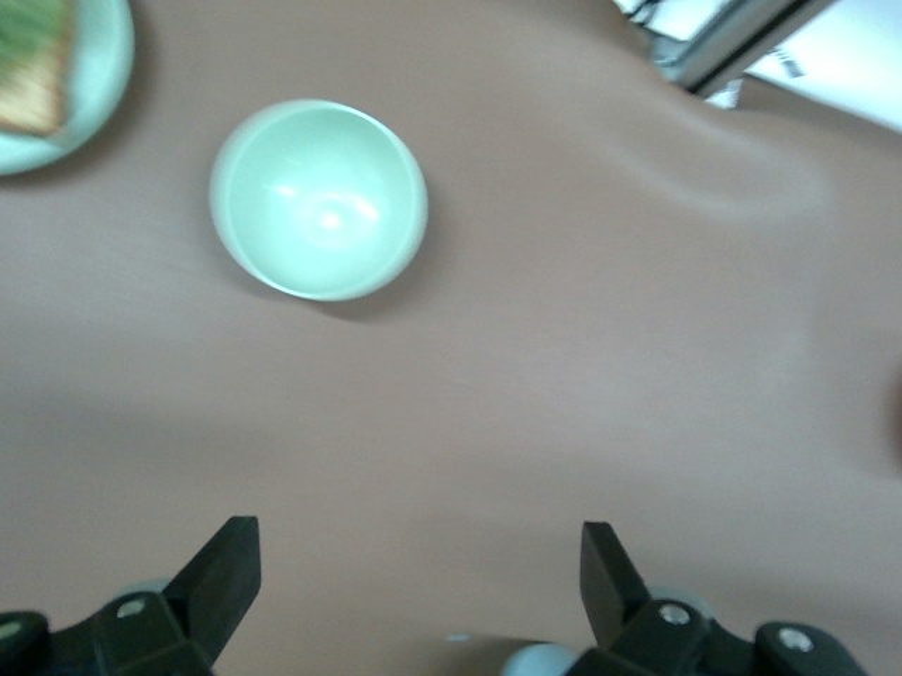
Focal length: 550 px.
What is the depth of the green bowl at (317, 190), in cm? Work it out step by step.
True size ≈ 13.5 cm
Opposite edges: (275, 287), (362, 112)
Apparent size = √((362 - 275)² + (287 - 112)²) = 195 px
Distance from the camera = focal length × true size / apparent size = 550 × 13.5 / 195 = 38.1 cm
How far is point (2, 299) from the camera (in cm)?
38.4
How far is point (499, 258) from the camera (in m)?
0.439
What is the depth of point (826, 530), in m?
0.474
